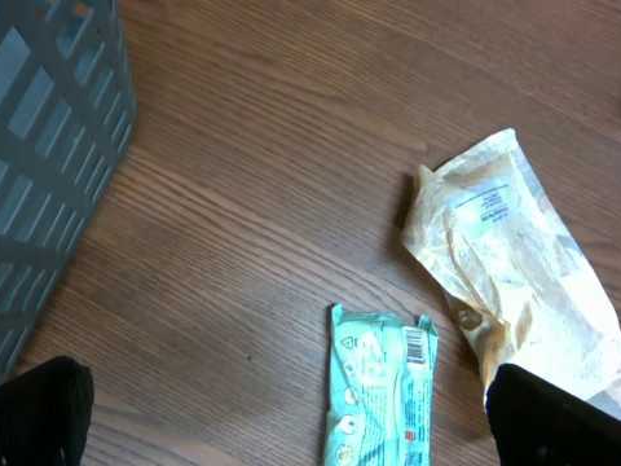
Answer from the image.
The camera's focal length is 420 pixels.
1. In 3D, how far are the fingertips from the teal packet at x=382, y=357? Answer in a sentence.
From the end effector fingertips to the teal packet at x=382, y=357 it is 8.6 inches.
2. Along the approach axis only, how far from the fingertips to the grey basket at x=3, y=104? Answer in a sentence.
The forward offset of the grey basket at x=3, y=104 from the gripper's fingertips along the tool axis is 3.0 inches.
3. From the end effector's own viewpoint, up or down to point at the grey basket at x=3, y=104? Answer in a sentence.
To aim directly at the grey basket at x=3, y=104, the end effector must shift, in its own camera frame, up.
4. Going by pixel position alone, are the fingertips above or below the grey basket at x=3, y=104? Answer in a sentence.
In the image, the fingertips are below the grey basket at x=3, y=104.
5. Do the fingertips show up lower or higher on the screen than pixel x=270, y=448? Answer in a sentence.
The fingertips are higher in the 2D image.
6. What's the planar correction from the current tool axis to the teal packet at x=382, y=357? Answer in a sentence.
The in-plane displacement from the gripper axis to the teal packet at x=382, y=357 amounts to 2.7 inches to the right and 5.3 inches down.
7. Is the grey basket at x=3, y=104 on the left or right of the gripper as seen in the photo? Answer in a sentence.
The lateral correction needed for the grey basket at x=3, y=104 is to the left.
